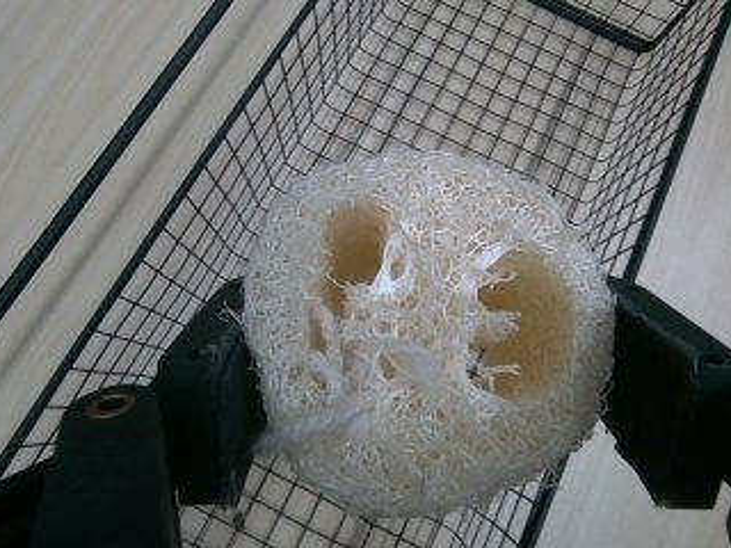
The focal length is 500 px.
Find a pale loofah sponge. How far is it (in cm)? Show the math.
Position in the image: (426, 343)
Opposite edges: (245, 335), (613, 335)
Size in pixels = 613 - 245 = 368 px
Real size ~ 5.3 cm
Distance from the camera = focal length * real size / size in pixels = 500 * 5.3 / 368 = 7.2 cm
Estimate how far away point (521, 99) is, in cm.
27.1
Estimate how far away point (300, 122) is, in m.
0.256
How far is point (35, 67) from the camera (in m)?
0.254
